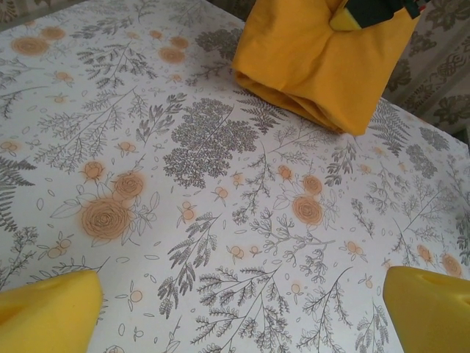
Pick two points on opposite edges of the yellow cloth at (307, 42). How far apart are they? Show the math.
Physical span: about 19.4 cm
Edges: (248, 17), (388, 78)
Span in the image = sqrt((388 - 248)^2 + (78 - 17)^2) = 153 px
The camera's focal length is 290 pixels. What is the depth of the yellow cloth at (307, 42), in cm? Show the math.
Distance from the camera = focal length * physical span / span in the image = 290 * 19.4 / 153 = 36.8 cm
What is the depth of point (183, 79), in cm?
41.2
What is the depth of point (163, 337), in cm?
22.5
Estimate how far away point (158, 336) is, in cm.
22.4
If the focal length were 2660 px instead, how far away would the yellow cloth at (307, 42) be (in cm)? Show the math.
Distance from the camera = focal length * physical span / span in the image = 2660 * 19.4 / 153 = 337.3 cm
